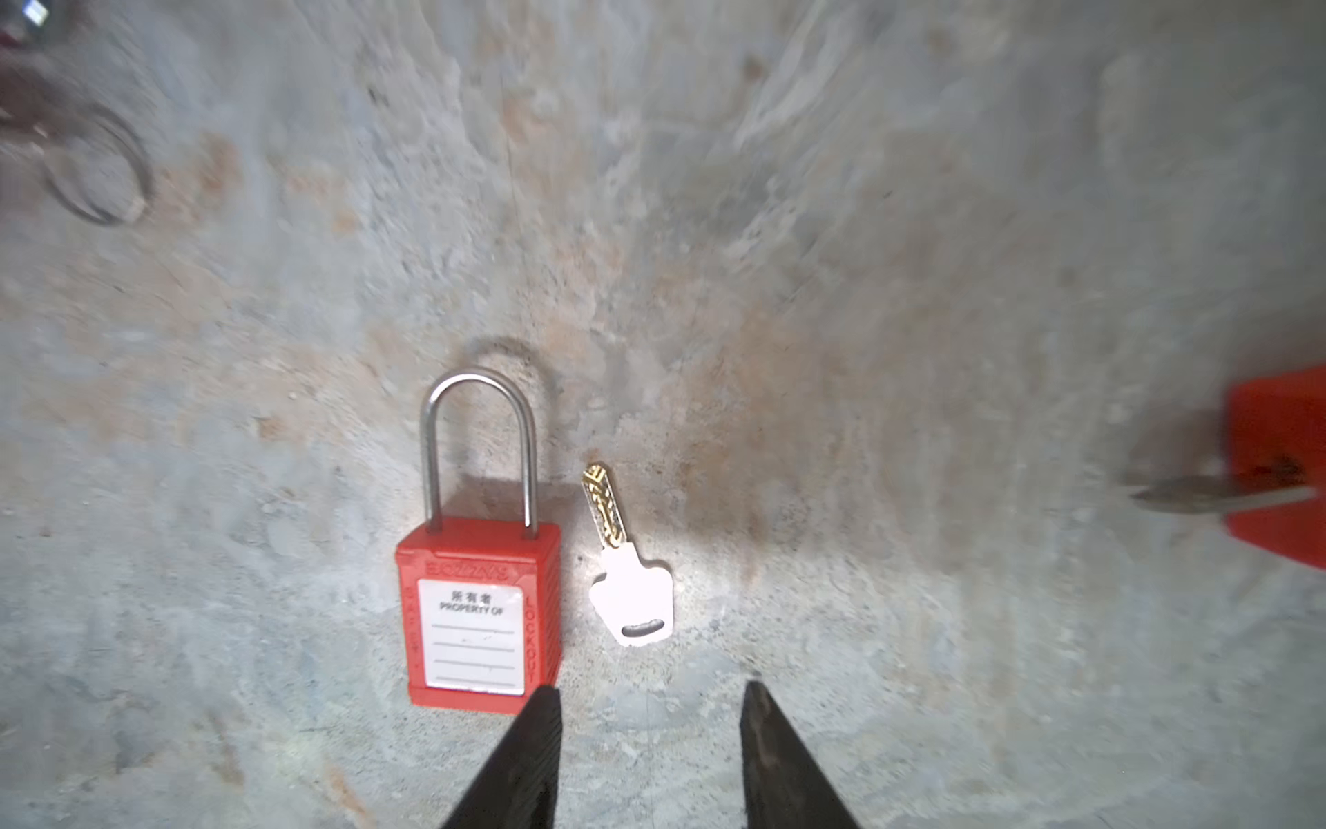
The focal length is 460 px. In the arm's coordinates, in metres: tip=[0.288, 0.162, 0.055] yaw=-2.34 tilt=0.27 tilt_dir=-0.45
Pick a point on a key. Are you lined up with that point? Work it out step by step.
Key: at (632, 591)
Where the gripper would land: (647, 596)
Error right in the image ≈ -0.004 m
Error up in the image ≈ 0.001 m
Image right, in the arm's axes = (cos(yaw), sin(yaw)) = (cos(-2.34), sin(-2.34)) = (-0.696, -0.718)
Image up, in the arm's axes = (-sin(yaw), cos(yaw)) = (0.718, -0.696)
Move = error right × image right + error up × image up = -0.004 × (-0.696, -0.718) + 0.001 × (0.718, -0.696) = (0.004, 0.002) m
New position = tip + move = (0.288, 0.162) + (0.004, 0.002) = (0.292, 0.164) m
Distance to move = √(0.004² + 0.002²) = 0.004 m
Lined up (within 0.02 m)? 0.004 < 0.02, so yes
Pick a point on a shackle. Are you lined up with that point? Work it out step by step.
Shackle: at (463, 375)
Where the gripper would land: (647, 596)
Error right in the image ≈ -0.045 m
Error up in the image ≈ 0.061 m
Image right, in the arm's axes = (cos(yaw), sin(yaw)) = (cos(-2.34), sin(-2.34)) = (-0.696, -0.718)
Image up, in the arm's axes = (-sin(yaw), cos(yaw)) = (0.718, -0.696)
Move = error right × image right + error up × image up = -0.045 × (-0.696, -0.718) + 0.061 × (0.718, -0.696) = (0.075, -0.010) m
New position = tip + move = (0.288, 0.162) + (0.075, -0.010) = (0.363, 0.152) m
Distance to move = √(0.075² + (-0.010)²) = 0.076 m
Lined up (within 0.02 m)? 0.076 ≥ 0.02, so no
